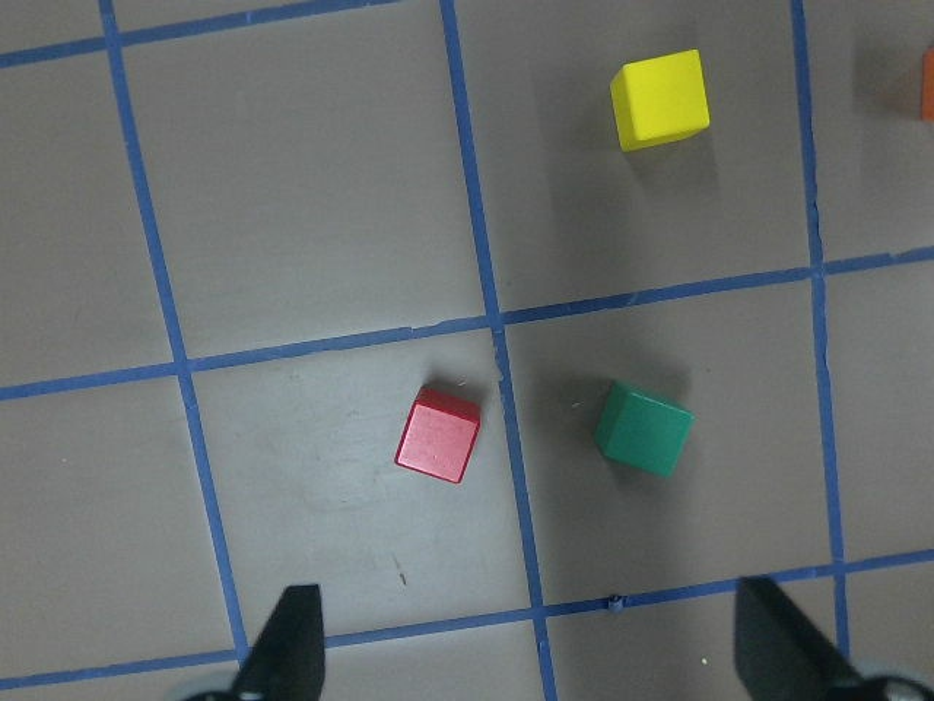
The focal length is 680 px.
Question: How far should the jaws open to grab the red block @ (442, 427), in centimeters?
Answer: Somewhere near 4.9 centimeters.

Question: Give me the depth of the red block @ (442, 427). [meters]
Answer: Looks like 0.469 meters.

